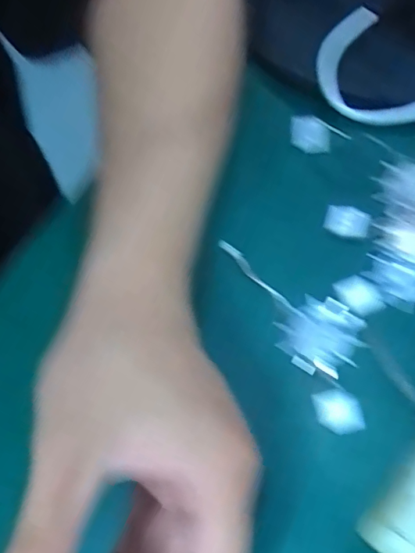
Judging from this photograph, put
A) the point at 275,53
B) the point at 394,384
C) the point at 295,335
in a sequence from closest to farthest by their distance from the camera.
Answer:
the point at 394,384, the point at 295,335, the point at 275,53

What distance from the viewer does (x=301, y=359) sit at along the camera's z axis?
24.0 centimetres

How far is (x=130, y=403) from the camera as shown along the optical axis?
0.168 meters

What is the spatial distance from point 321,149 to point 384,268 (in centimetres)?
8.8

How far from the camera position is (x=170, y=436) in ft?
0.533

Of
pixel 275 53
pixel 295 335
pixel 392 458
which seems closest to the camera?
pixel 392 458

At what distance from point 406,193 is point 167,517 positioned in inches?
8.54

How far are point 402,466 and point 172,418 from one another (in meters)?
0.109

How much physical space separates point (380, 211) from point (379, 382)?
101 mm

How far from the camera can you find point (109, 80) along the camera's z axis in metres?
0.257

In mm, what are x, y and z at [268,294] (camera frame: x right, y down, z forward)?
(35, 12, 260)

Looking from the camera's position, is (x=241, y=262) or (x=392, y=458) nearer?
(x=392, y=458)

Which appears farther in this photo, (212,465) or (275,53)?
(275,53)

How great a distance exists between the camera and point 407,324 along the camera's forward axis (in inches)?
9.33

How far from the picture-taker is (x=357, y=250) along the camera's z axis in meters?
0.262

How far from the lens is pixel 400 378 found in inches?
8.70

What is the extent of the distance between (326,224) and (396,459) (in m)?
0.138

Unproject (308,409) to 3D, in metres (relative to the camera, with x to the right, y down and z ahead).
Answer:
(0.053, 0.070, 0.229)

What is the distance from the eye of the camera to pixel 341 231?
269 millimetres

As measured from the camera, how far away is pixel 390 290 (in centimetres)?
24.7

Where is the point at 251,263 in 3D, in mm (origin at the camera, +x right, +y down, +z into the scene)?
(26, -5, 268)
